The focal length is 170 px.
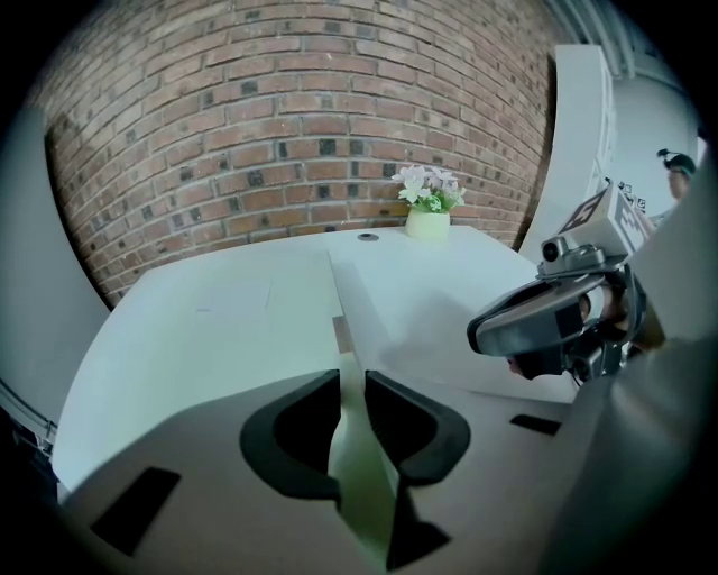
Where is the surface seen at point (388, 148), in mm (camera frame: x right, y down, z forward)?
(91, -391, 397)

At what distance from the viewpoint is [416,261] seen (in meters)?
0.356

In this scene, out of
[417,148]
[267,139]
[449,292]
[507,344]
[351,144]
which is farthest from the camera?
[417,148]

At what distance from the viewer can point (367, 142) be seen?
37.4cm

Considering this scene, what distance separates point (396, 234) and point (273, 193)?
0.362 meters

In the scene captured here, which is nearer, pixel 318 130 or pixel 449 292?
pixel 449 292

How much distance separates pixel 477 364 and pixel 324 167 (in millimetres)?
521

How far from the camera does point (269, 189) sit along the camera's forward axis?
382mm

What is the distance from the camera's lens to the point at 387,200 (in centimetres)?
49.7

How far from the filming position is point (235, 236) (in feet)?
1.386

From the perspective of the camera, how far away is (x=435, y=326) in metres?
0.220

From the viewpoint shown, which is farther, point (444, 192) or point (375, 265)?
point (444, 192)

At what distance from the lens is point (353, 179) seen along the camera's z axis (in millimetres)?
430

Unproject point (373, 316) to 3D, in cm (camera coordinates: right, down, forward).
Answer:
(2.3, 4.3, 23.8)

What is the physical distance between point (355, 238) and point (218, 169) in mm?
410

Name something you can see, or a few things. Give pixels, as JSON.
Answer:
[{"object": "folder", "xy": [357, 449]}]

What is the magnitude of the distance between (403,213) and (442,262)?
0.268 m

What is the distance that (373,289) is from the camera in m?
0.284
